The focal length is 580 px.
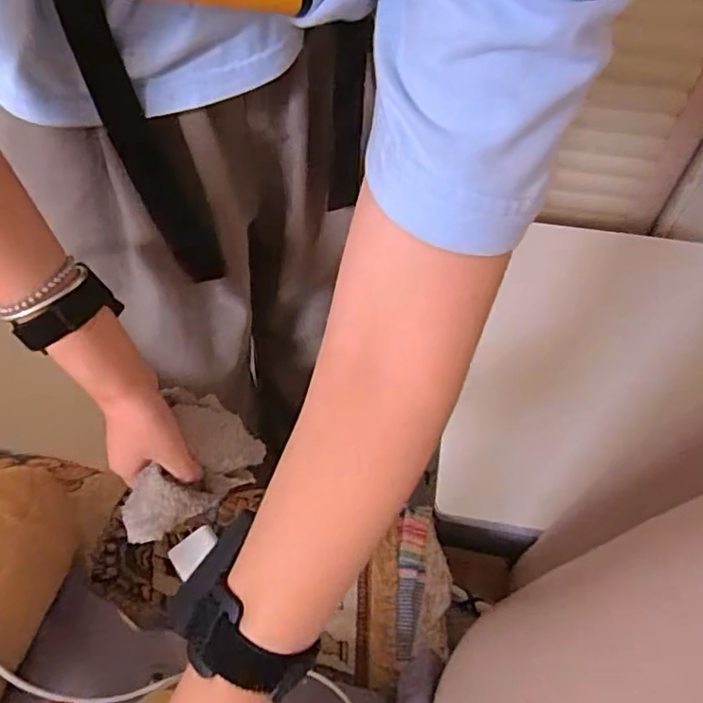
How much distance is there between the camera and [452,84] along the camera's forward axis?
177mm

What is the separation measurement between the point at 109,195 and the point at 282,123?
0.154 metres

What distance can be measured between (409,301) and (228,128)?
0.319 meters

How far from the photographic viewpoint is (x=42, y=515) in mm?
469

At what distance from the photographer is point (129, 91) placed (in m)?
0.402

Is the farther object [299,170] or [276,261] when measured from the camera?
[276,261]

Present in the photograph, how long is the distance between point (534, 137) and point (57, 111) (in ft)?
1.187

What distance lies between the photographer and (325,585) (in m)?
0.243

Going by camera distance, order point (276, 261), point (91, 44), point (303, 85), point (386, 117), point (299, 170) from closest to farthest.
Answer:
1. point (386, 117)
2. point (91, 44)
3. point (303, 85)
4. point (299, 170)
5. point (276, 261)

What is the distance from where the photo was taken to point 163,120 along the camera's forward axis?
423 millimetres

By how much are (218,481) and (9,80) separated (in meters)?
0.330

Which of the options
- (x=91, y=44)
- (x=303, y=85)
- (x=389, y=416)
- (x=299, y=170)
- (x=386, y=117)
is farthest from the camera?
(x=299, y=170)

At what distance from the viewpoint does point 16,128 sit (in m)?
0.421

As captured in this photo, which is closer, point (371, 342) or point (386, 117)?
point (386, 117)

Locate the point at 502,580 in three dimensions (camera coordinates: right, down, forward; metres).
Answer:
(0.169, 0.256, 0.646)

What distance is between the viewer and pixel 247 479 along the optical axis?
0.503m

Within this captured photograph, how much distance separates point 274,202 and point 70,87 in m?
0.194

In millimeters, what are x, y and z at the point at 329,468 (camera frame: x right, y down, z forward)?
(-9, 48, 239)

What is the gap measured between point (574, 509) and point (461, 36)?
24.12 inches

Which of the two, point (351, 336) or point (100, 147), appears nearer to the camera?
point (351, 336)

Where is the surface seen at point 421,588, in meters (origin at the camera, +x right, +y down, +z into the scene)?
(0.064, 0.219, 0.532)

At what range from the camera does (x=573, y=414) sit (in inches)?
27.34

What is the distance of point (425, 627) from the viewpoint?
51.4cm
